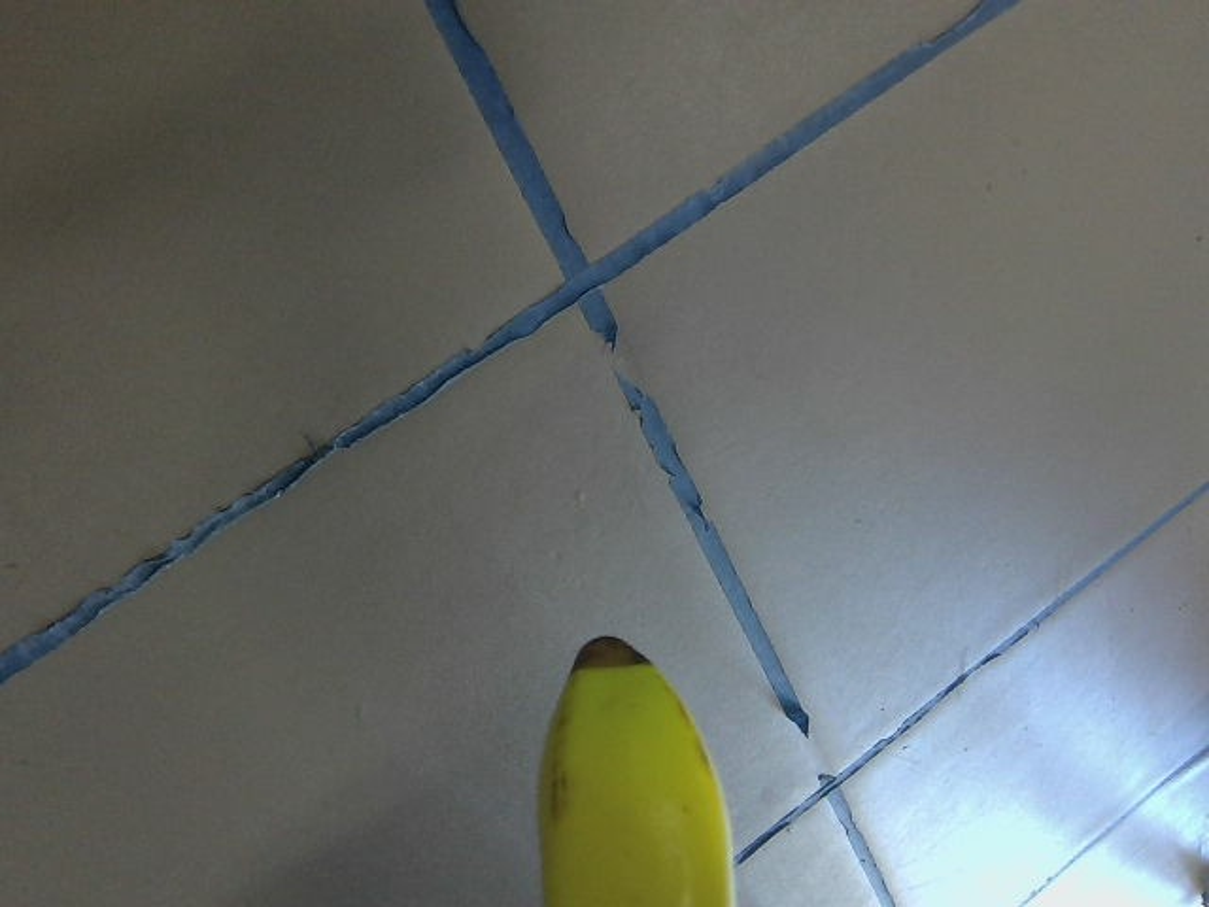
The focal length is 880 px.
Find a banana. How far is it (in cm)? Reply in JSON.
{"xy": [631, 807], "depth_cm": 14.2}
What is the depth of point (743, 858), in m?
0.548
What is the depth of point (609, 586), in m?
0.391
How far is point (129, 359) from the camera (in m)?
0.259
